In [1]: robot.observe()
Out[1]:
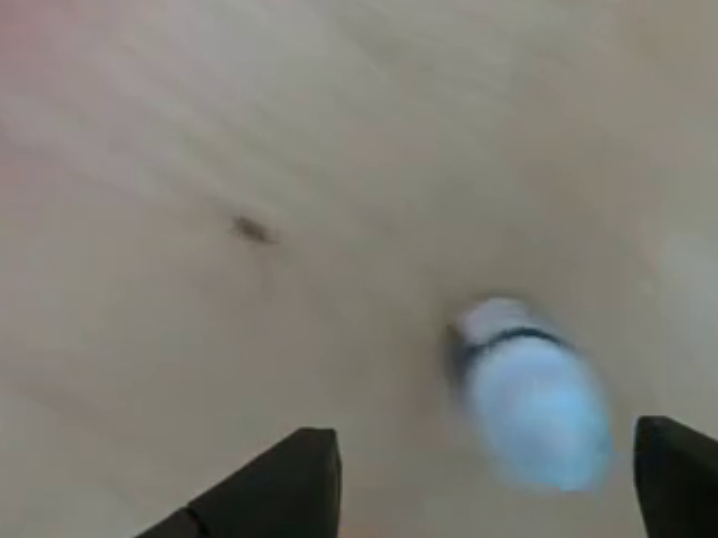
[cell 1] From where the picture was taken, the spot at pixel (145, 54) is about 4.7 in away.
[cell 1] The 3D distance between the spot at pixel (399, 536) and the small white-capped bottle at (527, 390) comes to 1.7 in.
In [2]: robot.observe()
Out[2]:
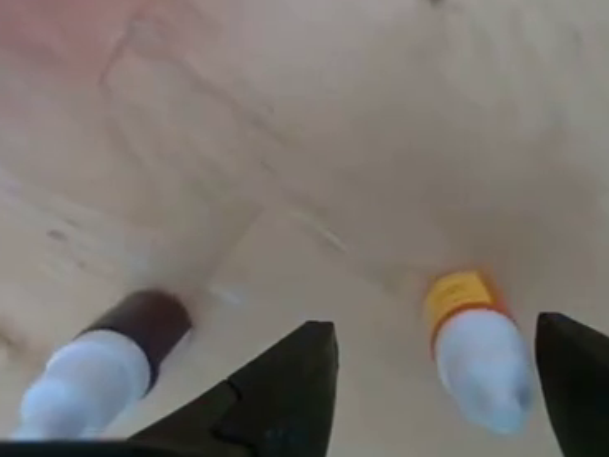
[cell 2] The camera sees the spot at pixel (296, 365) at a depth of 3.1 in.
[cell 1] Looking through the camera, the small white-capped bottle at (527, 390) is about 4.5 in away.
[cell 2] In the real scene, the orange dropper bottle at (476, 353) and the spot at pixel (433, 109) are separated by 2.1 in, point to point.
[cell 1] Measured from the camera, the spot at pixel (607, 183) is 4.8 in away.
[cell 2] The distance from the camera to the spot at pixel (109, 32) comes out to 4.9 in.
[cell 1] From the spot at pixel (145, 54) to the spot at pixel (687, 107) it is 3.5 in.
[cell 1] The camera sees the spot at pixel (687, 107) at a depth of 4.7 in.
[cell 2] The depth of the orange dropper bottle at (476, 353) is 3.8 in.
